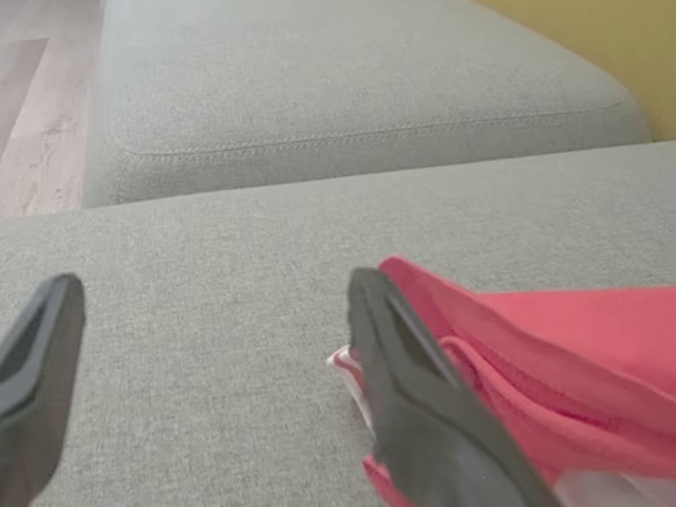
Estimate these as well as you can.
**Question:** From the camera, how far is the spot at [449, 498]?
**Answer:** About 7.7 cm

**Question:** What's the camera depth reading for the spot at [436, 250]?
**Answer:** About 37.3 cm

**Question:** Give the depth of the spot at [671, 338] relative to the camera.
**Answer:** About 23.6 cm

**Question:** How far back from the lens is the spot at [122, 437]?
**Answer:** About 25.5 cm

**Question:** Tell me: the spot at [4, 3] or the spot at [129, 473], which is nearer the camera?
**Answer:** The spot at [129, 473]

